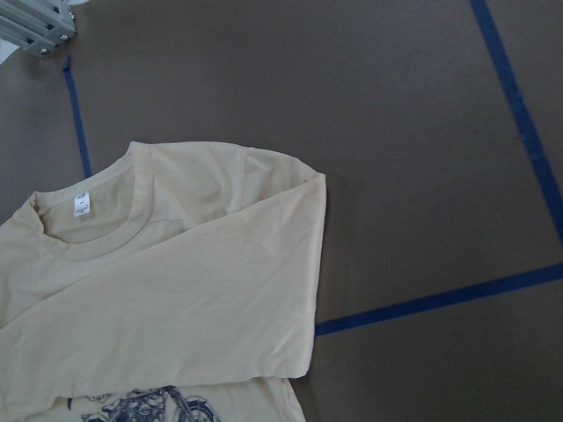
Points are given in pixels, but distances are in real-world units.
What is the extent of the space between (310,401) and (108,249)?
0.250m

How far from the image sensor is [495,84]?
0.972ft

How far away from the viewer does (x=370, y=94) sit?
1.087 feet

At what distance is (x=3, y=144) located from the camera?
19.76 inches

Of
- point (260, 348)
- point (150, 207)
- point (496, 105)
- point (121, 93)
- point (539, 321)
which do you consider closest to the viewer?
point (539, 321)

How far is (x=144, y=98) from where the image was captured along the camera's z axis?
0.422 m

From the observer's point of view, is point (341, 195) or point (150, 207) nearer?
point (341, 195)

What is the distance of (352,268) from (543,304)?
0.132 m

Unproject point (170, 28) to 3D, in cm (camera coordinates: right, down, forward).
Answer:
(-11.5, -18.5, 41.5)

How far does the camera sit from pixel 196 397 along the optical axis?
0.372 m

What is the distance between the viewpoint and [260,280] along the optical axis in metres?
0.340

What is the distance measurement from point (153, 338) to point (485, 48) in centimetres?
37.3

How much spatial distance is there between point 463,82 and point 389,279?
0.522ft

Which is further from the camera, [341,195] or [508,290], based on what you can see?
[341,195]

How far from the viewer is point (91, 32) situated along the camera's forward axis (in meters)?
0.456

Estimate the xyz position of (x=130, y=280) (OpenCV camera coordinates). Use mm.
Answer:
(-149, 70, 400)

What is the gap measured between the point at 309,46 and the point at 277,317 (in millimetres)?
234

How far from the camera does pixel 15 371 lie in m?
0.455

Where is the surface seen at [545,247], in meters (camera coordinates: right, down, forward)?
(0.180, 0.026, 0.277)

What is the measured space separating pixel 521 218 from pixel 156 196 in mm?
311

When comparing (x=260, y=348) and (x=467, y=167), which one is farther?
(x=260, y=348)

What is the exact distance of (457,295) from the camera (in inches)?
11.64

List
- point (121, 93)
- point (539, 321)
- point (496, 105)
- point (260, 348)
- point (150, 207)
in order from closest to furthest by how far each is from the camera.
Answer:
1. point (539, 321)
2. point (496, 105)
3. point (260, 348)
4. point (150, 207)
5. point (121, 93)
